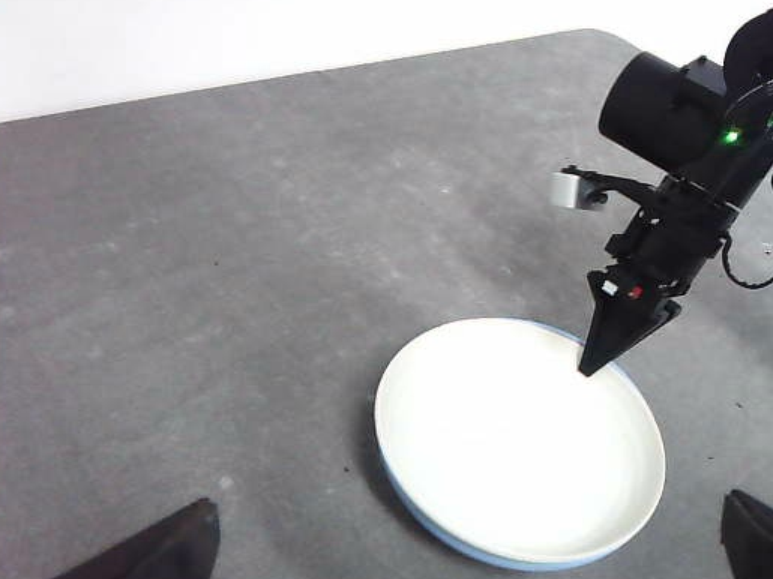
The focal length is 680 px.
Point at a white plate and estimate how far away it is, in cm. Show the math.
Location: (508, 441)
Edges: (377, 444), (662, 444)
Apparent size = 662 - 377 = 285 px
Actual size ≈ 20.8 cm
Distance = focal length × actual size / apparent size = 680 × 20.8 / 285 = 49.6 cm
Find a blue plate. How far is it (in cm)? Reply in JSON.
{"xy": [436, 528], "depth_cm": 43.0}
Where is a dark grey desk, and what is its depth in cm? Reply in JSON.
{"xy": [206, 260], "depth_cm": 59.9}
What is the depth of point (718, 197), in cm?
43.4
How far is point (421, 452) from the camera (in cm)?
47.2
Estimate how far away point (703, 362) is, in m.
0.63
